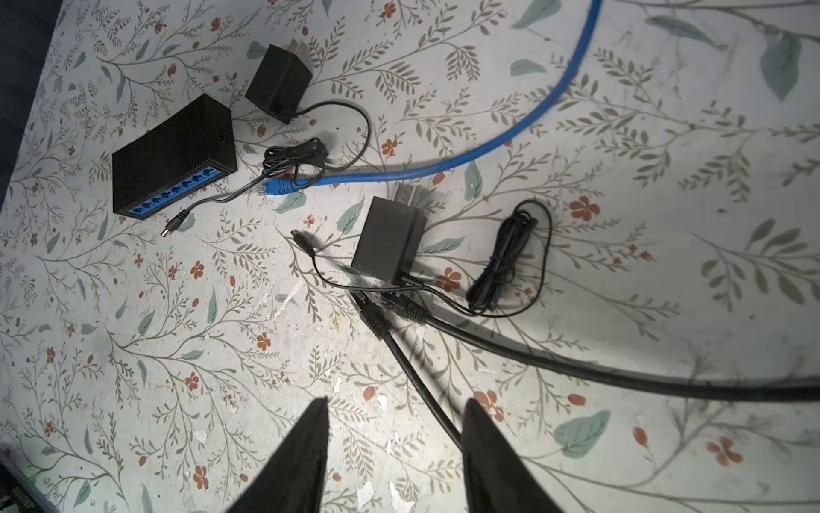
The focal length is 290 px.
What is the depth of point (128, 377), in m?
0.29
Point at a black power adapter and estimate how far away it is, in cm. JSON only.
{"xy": [394, 223], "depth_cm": 18.7}
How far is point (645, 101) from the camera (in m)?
0.17
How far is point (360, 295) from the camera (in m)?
0.21
